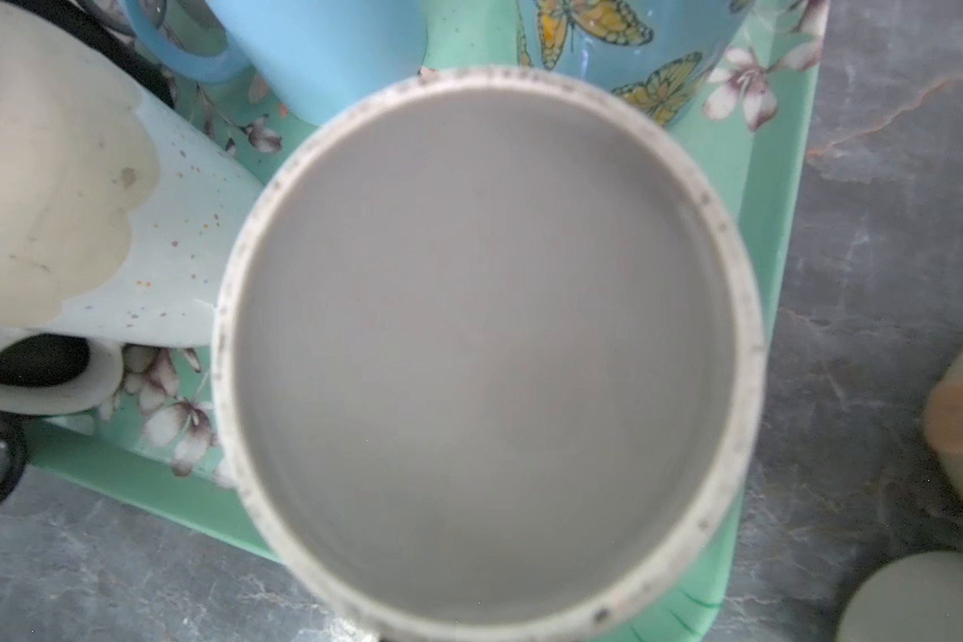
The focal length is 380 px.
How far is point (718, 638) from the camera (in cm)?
14.7
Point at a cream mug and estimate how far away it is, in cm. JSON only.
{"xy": [97, 202], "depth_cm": 10.6}
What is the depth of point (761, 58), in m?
0.168
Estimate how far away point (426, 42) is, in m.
0.186
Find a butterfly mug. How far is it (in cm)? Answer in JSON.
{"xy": [646, 48], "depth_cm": 12.1}
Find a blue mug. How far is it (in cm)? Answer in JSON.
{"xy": [328, 50], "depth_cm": 15.0}
